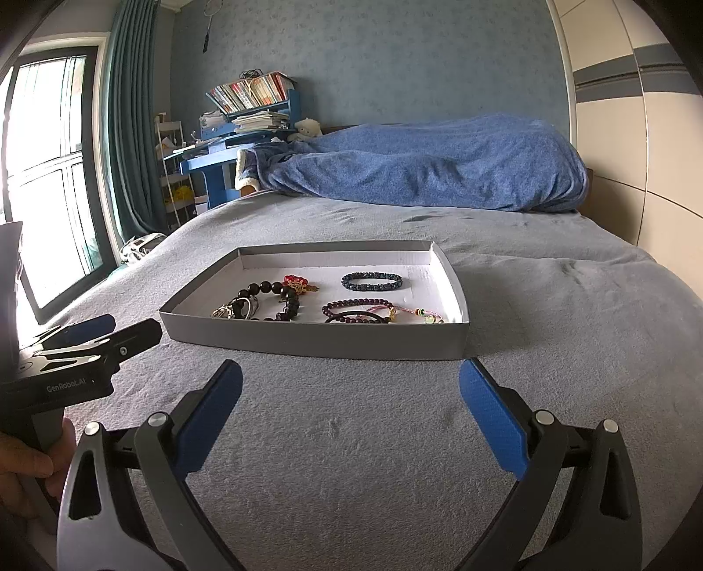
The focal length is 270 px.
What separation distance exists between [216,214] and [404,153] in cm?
69.4

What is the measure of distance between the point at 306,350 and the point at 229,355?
7.5 cm

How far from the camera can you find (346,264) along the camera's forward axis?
1.227 feet

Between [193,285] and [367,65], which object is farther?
[367,65]

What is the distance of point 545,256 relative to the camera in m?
0.390

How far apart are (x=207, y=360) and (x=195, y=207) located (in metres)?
2.195

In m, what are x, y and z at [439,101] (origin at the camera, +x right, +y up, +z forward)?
(0.578, 1.179, 1.334)

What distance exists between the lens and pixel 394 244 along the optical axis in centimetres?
35.7

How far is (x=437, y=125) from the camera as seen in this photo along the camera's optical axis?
1026mm

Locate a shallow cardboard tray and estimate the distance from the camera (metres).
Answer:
(308, 341), 0.208 metres

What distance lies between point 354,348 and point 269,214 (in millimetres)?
674

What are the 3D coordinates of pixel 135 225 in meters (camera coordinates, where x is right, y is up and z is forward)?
(-1.525, 0.447, 1.458)

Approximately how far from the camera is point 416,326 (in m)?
0.188

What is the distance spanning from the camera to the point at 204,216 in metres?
0.688

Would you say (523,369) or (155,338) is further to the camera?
(523,369)

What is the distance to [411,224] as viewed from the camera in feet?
1.841

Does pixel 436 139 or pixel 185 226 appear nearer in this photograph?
pixel 185 226

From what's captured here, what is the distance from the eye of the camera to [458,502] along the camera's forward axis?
0.327ft
